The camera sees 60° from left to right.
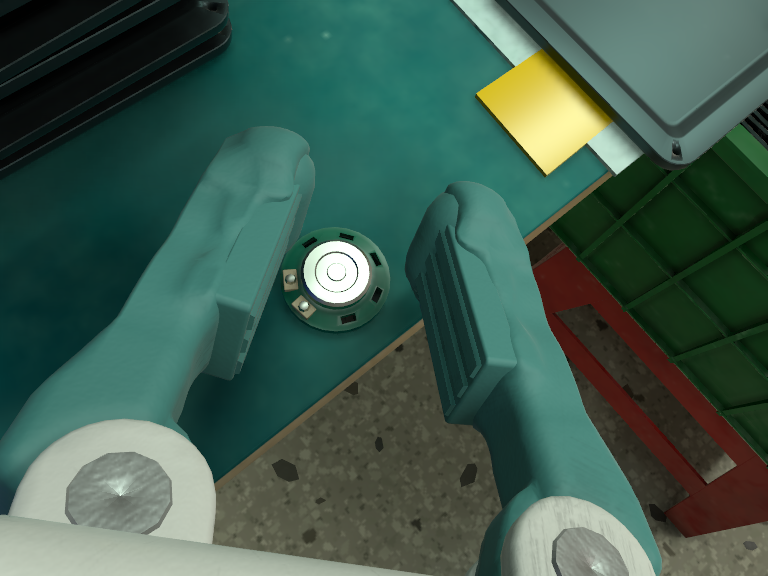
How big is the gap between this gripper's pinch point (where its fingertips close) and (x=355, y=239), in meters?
0.02

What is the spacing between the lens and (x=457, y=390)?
99 mm

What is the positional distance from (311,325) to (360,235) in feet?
0.07

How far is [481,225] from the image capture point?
11.1 cm

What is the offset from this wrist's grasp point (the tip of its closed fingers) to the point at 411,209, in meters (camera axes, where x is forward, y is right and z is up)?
(0.026, 0.010, 0.003)

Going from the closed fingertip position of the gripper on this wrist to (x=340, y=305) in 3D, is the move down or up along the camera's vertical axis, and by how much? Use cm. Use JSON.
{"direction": "down", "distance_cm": 1.8}

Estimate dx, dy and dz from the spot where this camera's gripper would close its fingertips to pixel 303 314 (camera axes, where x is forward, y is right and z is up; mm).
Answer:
(12, -12, -20)

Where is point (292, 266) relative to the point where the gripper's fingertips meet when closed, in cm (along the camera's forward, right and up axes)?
(1.5, -1.5, -1.0)

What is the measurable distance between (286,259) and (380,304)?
22 millimetres

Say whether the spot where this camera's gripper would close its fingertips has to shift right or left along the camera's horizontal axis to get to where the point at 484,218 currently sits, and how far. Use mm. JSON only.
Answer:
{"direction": "right", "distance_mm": 21}

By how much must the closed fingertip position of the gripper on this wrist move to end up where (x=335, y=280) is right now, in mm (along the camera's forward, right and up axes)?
(12, -6, -13)

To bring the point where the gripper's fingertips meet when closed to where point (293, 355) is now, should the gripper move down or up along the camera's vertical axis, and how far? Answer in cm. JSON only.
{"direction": "down", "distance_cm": 2.8}

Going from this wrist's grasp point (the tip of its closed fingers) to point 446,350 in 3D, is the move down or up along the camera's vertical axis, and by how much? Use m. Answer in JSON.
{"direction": "down", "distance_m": 0.024}

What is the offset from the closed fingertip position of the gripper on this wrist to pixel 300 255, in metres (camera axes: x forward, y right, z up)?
(0.016, -0.014, -0.008)

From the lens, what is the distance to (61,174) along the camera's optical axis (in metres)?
0.14

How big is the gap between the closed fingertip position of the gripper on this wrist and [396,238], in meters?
0.02

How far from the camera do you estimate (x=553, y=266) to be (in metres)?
0.77

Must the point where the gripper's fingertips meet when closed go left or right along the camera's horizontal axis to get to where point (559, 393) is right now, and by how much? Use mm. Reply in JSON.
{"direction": "right", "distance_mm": 29}

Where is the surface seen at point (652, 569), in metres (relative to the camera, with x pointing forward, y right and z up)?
(0.076, 0.031, -0.032)

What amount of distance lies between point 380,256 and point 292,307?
0.02 metres
